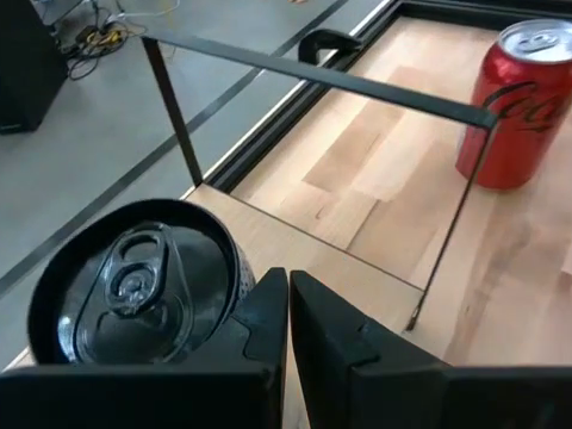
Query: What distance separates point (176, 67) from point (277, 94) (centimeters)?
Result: about 69.8 centimeters
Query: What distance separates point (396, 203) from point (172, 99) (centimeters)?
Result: about 21.1 centimeters
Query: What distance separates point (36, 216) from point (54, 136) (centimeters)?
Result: about 55.0 centimeters
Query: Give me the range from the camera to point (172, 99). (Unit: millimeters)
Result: about 269 millimeters
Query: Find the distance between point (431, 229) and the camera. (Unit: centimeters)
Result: about 33.4 centimeters
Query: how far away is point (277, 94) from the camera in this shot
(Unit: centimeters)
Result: about 190.7 centimeters
